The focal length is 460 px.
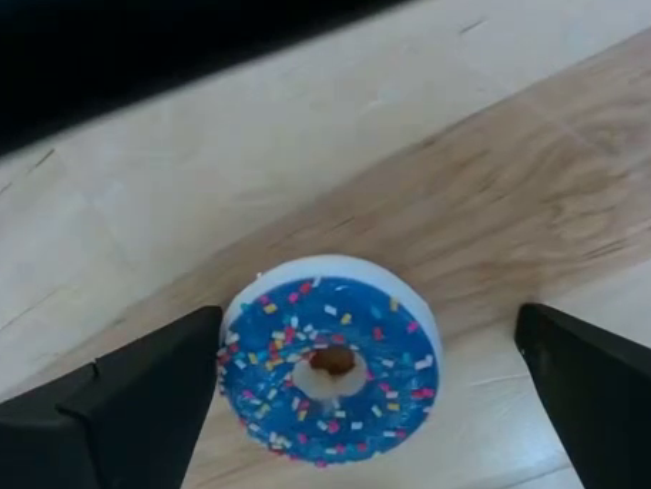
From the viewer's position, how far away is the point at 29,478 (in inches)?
1.93

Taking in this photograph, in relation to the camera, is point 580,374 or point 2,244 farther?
point 2,244

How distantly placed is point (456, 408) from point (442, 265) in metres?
0.041

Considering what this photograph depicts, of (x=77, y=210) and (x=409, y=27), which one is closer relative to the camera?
(x=409, y=27)

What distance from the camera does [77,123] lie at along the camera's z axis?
104mm

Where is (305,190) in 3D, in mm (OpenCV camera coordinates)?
(-4, -12, 103)

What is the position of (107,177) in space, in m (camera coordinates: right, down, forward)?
(-0.050, -0.015, 0.107)

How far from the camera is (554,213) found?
98 millimetres

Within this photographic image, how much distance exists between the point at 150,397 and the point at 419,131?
0.232 feet

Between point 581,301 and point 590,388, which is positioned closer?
point 590,388

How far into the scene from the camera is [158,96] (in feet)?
0.326

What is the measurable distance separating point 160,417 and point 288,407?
34 mm

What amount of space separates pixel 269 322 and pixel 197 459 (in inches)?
2.63

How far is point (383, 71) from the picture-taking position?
3.64 inches

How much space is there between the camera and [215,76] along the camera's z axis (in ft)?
0.316

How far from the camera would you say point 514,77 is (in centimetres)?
9.0

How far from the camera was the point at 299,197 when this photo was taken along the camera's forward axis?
104 mm

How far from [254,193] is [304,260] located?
19mm

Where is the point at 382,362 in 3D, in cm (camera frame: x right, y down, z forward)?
(1.2, 2.5, 9.6)

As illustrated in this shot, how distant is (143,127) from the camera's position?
10.2 centimetres

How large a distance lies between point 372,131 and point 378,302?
1.40 inches
